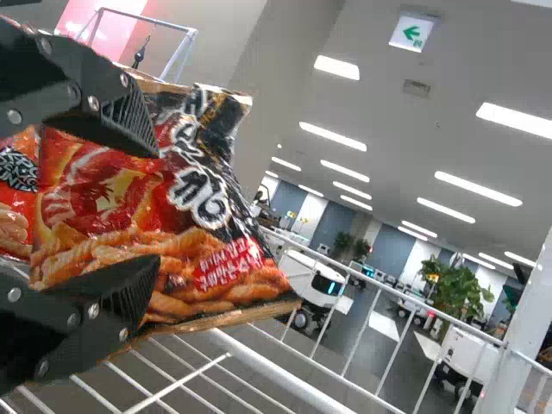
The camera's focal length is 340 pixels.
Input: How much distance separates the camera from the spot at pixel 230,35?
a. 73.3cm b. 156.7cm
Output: b
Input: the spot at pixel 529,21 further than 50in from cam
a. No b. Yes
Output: b
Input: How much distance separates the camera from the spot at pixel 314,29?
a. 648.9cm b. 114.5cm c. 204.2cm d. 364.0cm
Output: c
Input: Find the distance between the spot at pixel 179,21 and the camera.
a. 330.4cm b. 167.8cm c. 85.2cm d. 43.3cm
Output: b
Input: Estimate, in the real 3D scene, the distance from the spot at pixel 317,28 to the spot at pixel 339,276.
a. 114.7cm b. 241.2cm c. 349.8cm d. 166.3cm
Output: b
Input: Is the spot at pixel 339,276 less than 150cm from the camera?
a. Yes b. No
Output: b
